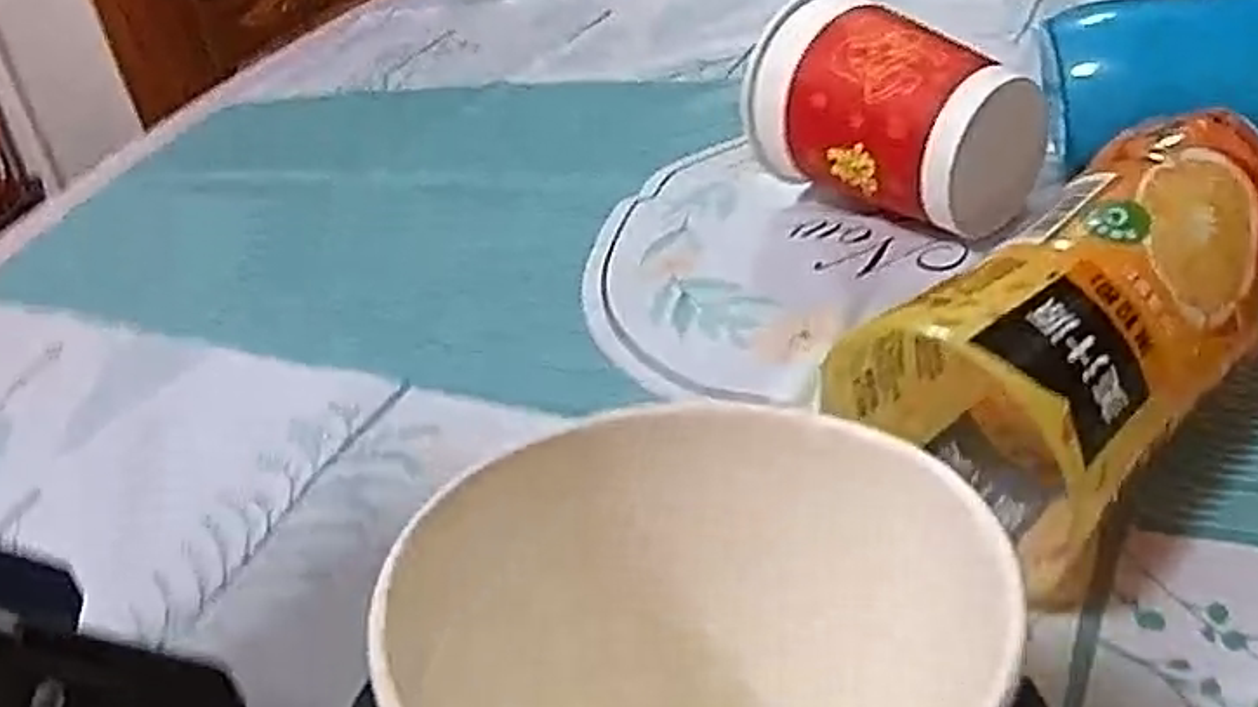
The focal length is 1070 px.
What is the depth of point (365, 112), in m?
0.548
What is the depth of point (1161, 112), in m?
0.300
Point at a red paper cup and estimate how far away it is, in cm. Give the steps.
Location: (862, 105)
Edges: (752, 61), (1041, 161)
Size in pixels = sqrt((1041 - 752)^2 + (161 - 61)^2) = 306 px
Physical size ≈ 9.6 cm
Distance = focal length * physical size / size in pixels = 1070 * 9.6 / 306 = 33.6 cm
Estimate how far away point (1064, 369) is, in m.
0.183
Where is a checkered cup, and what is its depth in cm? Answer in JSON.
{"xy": [697, 662], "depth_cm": 14.3}
